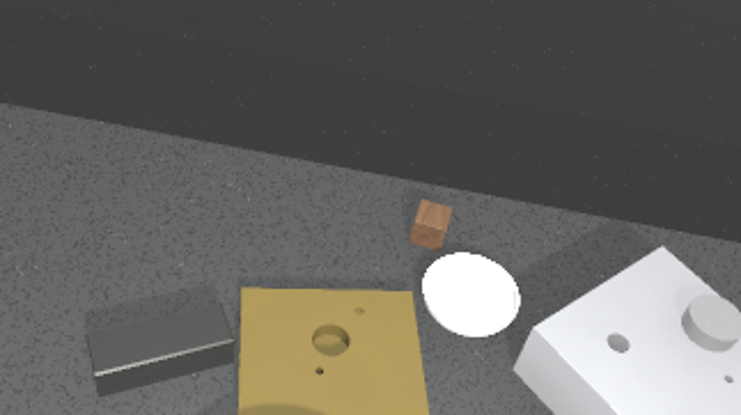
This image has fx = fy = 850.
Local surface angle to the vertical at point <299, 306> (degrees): 90
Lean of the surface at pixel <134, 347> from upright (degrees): 90
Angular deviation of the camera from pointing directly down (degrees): 44
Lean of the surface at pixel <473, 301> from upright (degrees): 90
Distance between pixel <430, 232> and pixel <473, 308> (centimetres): 7
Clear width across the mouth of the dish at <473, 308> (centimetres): 7
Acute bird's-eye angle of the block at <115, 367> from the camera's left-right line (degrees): 22
